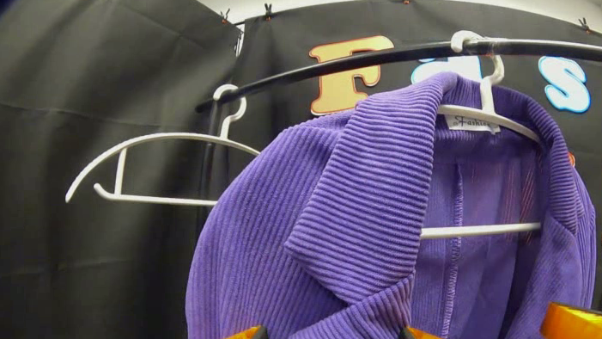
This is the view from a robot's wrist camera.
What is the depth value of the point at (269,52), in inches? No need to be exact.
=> approx. 38 in
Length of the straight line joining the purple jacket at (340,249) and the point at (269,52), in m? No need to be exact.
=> approx. 1.01 m
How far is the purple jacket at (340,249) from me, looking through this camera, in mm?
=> approx. 122 mm
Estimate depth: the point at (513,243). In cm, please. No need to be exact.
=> approx. 19 cm
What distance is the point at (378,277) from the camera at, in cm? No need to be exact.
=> approx. 11 cm
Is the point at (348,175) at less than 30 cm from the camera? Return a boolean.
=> true
